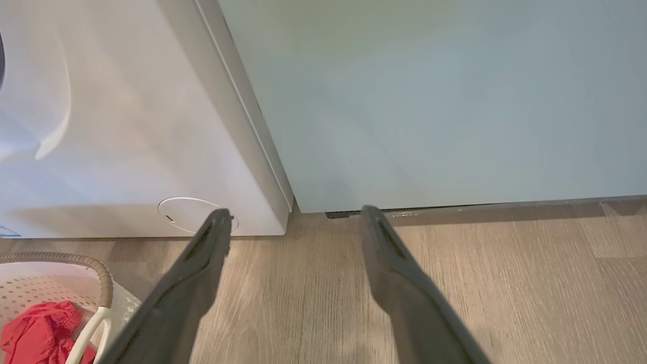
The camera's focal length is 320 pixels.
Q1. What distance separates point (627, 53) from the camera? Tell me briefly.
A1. Point (627, 53) lies at roughly 22.2 centimeters from the camera.

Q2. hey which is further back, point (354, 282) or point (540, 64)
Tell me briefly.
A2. Comparing how far point (354, 282) and point (540, 64) are from the camera, the farther is point (354, 282).

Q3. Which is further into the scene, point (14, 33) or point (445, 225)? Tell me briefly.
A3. Comparing point (445, 225) and point (14, 33), the more distant object is point (445, 225).

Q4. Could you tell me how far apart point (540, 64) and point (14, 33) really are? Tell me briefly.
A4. From point (540, 64) to point (14, 33) it is 40.5 centimeters.

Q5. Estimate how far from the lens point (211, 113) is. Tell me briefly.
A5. Measured from the camera, point (211, 113) is 26.5 centimeters away.

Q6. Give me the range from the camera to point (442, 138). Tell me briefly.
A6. The distance from the camera to point (442, 138) is 29.4 centimeters.

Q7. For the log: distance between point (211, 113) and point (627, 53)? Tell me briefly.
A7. The straight-line distance between point (211, 113) and point (627, 53) is 31.1 centimeters.

